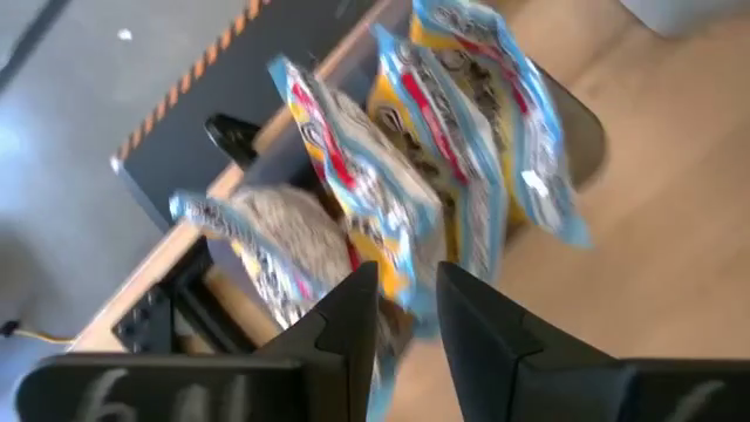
Prompt: How far in the gripper's pointing direction does the Lime Chili Shrimp noodle packet near (x=389, y=201) lie beyond the fingertips in mm? Answer in a sentence.
Response: It's 40 millimeters.

Prompt: Give the horizontal offset in the image from the fingertips to the Lime Chili Shrimp noodle packet near (x=389, y=201). (Unit: mm) Tell me briefly.
Response: Looks like 6 millimeters left.

